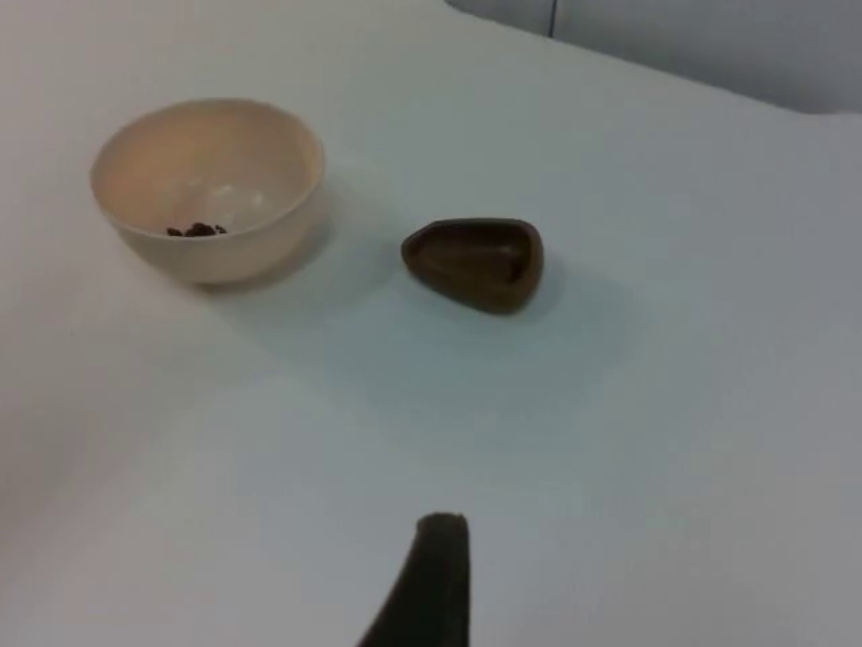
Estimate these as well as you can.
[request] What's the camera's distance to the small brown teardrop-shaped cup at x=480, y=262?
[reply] Approximately 556 millimeters.
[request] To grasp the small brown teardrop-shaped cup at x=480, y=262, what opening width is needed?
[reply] Approximately 88 millimeters.
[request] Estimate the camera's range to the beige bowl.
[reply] Approximately 590 millimeters.
